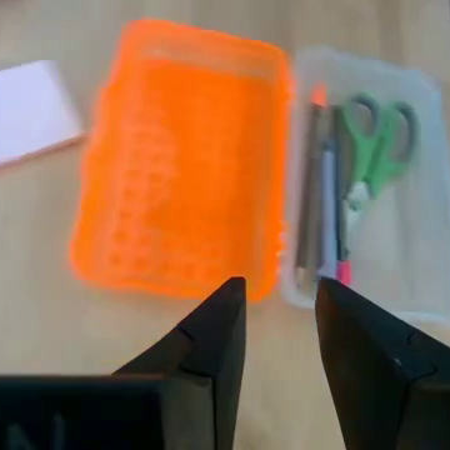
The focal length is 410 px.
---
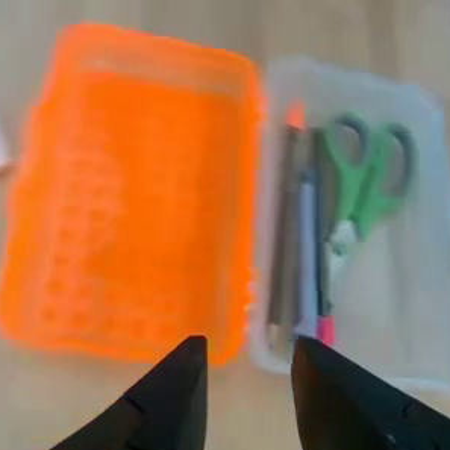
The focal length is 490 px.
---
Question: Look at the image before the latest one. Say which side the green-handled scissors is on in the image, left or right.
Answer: right

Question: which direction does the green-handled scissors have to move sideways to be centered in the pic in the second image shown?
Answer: left

